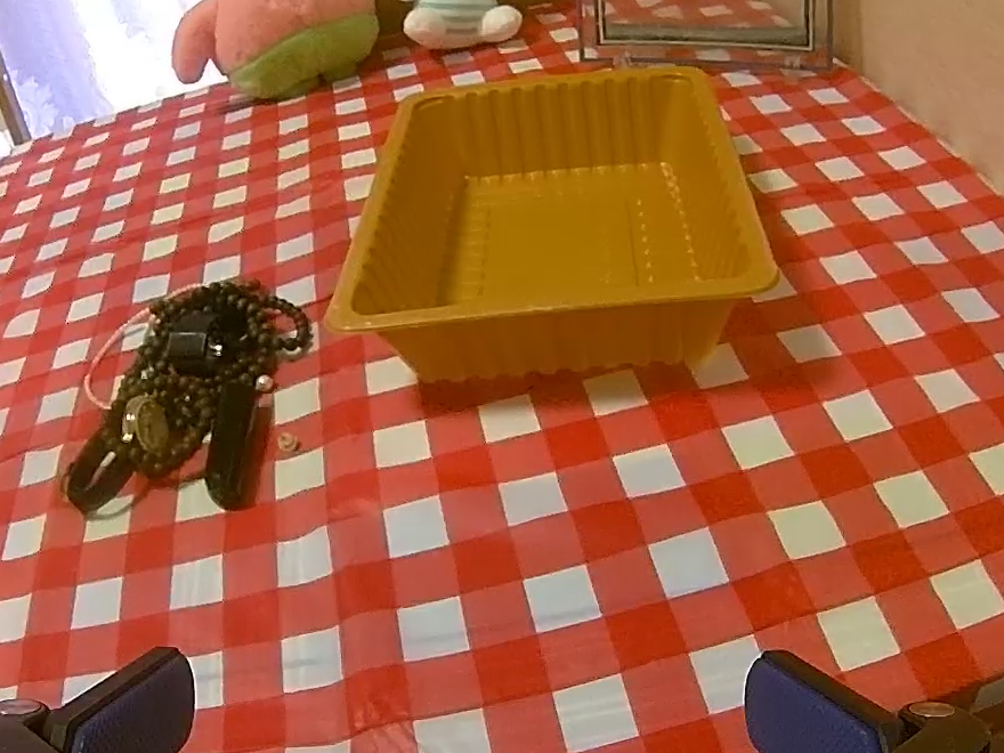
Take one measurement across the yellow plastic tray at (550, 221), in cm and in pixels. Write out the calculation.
Physical size ≈ 21.1 cm
Opposite edges: (354, 242), (755, 207)
Size in pixels = √((755 - 354)² + (242 - 207)²) = 403 px
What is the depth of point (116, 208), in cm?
67.3
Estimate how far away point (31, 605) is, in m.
0.389
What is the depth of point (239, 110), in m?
0.772
